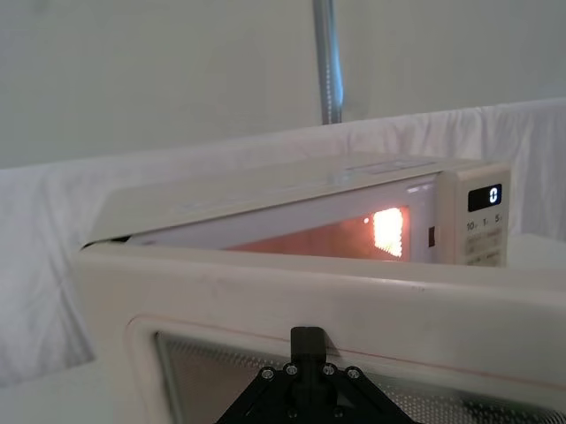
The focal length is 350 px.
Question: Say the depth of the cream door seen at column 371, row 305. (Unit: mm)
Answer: 163

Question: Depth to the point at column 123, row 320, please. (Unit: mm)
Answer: 223

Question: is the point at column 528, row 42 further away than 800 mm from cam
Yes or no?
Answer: Yes.

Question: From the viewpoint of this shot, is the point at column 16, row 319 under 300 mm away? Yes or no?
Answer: No.

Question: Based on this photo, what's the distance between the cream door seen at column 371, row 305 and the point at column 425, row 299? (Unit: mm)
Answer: 24

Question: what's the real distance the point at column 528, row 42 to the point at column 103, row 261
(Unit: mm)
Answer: 1403

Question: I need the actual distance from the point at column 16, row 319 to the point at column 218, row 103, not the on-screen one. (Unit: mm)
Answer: 595

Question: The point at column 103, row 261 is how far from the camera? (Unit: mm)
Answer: 221

